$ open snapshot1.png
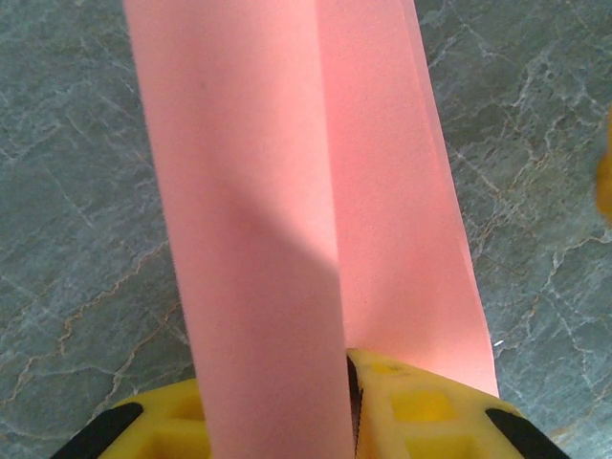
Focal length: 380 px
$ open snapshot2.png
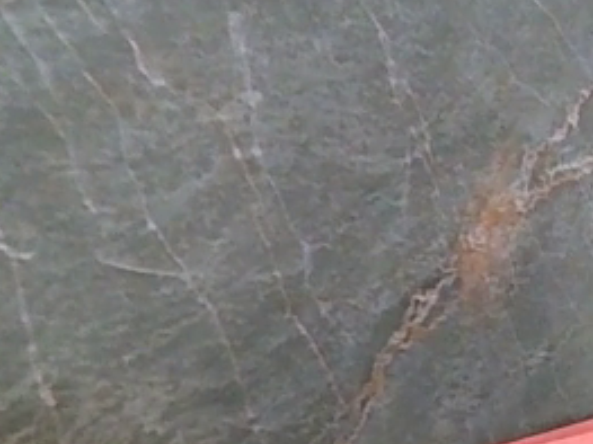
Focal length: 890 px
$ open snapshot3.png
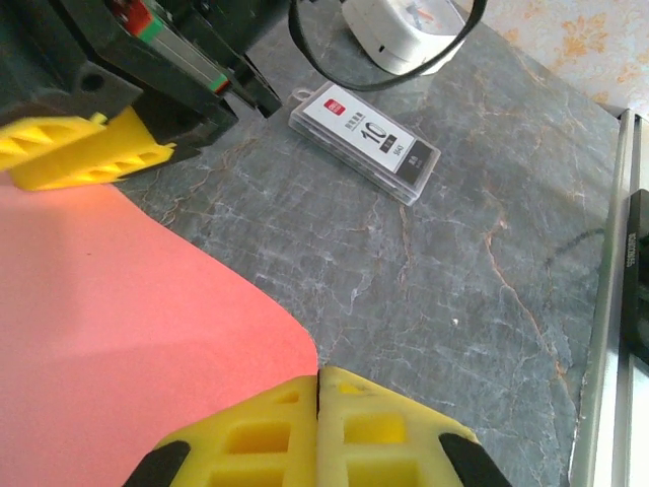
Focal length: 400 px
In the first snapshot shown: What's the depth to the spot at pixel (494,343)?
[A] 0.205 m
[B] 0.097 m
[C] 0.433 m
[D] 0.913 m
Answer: B
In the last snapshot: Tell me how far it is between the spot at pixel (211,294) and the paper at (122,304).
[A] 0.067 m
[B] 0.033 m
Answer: B
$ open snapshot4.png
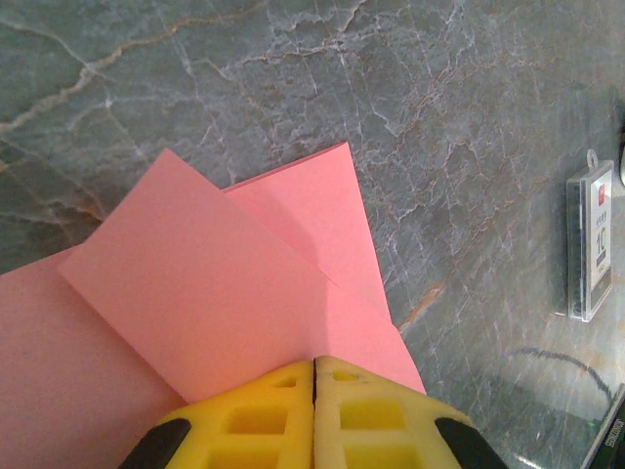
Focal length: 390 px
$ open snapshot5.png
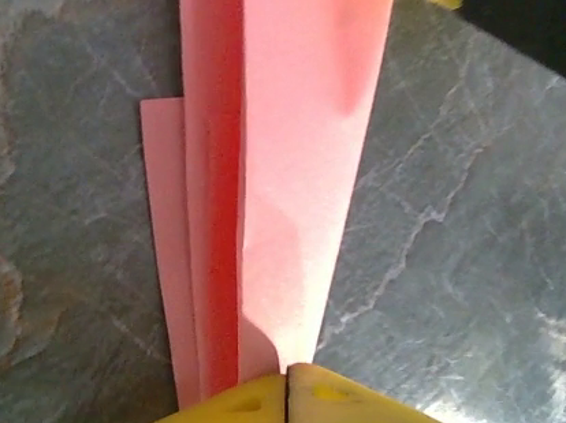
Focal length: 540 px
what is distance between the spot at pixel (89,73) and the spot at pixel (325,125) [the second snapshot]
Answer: 0.029 m
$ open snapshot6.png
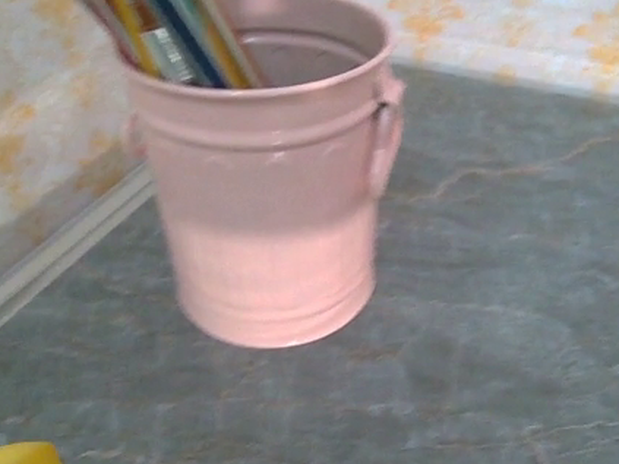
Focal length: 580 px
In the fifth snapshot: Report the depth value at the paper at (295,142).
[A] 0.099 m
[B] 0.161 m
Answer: A
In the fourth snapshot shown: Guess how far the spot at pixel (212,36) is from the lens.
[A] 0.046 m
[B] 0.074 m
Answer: B
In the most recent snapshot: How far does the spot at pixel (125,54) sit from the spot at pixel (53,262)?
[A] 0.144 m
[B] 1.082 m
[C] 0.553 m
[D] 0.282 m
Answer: A
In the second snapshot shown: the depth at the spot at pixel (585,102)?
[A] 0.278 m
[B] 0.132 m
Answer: B
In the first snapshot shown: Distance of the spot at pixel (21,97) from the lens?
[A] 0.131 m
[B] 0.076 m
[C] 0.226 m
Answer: B
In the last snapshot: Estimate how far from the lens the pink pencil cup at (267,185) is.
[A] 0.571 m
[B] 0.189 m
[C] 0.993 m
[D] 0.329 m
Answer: B
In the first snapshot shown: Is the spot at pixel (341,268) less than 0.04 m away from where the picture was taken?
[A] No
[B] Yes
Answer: A
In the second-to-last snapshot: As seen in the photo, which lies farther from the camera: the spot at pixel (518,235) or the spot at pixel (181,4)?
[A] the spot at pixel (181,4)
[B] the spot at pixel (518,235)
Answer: B
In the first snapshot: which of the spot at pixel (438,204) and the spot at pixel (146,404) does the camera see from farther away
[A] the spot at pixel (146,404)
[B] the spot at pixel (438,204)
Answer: B
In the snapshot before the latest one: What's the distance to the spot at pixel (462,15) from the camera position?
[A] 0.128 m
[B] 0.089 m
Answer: B
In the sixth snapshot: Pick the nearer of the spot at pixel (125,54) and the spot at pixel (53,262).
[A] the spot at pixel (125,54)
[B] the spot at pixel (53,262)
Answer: A
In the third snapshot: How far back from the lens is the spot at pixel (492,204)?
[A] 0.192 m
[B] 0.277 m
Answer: B
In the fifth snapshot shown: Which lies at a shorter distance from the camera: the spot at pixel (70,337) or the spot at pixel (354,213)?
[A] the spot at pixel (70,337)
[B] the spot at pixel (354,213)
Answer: A
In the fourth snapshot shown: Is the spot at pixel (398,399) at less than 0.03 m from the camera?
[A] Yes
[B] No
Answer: B
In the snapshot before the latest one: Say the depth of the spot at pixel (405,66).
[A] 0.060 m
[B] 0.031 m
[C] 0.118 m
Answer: C
